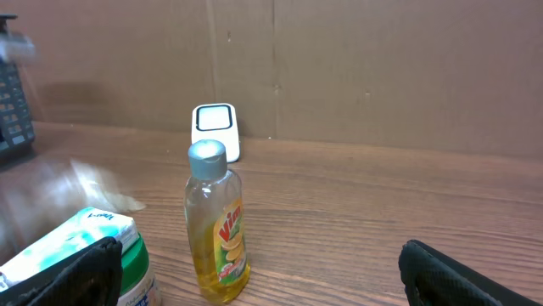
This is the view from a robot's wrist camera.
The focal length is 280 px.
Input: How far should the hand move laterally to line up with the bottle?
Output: I'd say 48 mm left.
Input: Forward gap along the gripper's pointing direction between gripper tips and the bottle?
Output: The bottle is 122 mm ahead.
